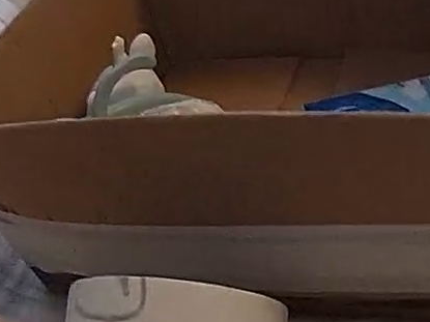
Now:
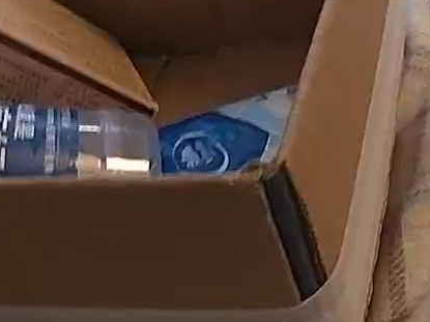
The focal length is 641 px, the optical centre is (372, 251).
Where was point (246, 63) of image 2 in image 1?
[376, 62]
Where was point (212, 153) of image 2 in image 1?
hidden
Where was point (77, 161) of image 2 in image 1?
hidden
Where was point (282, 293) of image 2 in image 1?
out of view
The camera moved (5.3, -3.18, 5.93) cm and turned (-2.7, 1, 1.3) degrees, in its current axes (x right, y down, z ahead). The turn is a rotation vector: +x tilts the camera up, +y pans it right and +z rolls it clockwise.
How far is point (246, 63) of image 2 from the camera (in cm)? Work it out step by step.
In image 1: (376, 62)
Lens distortion: too large to triangulate
Estimated depth ≈ 29.3 cm
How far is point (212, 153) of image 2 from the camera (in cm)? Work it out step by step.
In image 1: hidden, so can't triangulate
Estimated depth ≈ 22.7 cm
